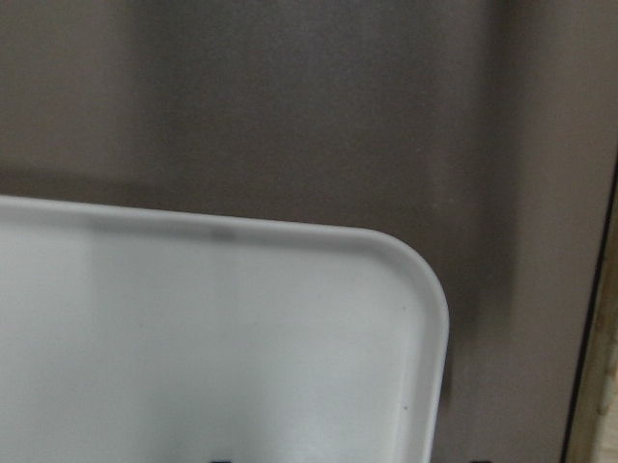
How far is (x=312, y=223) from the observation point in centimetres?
16.0

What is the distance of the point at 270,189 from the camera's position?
0.158 m

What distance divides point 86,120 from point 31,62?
0.083 feet

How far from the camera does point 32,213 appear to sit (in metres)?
0.154

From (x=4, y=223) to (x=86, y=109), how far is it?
4.9 cm

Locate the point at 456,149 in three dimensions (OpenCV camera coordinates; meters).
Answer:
(0.053, -0.029, 0.161)

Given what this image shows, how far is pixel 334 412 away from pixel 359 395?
0.037 feet

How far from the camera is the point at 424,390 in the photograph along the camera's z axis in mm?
170

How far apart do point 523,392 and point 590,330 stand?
3.5 cm

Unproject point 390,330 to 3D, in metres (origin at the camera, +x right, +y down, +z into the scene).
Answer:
(0.030, 0.038, 0.167)

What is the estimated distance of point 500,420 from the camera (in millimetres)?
174

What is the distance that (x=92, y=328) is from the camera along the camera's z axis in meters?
0.159

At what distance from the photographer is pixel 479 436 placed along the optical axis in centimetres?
17.4

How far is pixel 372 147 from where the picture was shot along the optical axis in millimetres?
159

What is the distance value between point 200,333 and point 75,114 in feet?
0.286

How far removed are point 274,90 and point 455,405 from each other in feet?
0.446

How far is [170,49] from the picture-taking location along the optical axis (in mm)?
151

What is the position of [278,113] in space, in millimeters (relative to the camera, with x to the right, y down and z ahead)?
(-11, -41, 155)
